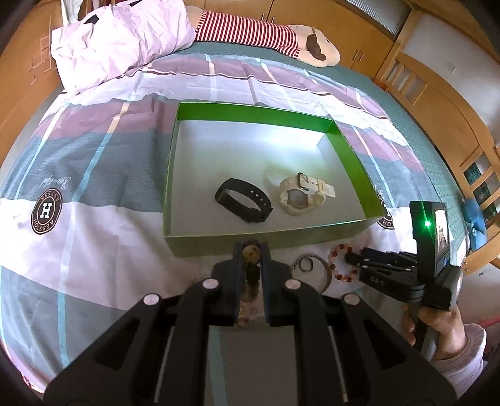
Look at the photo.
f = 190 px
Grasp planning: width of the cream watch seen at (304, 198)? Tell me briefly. About 7 centimeters across.
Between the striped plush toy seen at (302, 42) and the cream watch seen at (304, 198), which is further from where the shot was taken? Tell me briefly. The striped plush toy is the farther one.
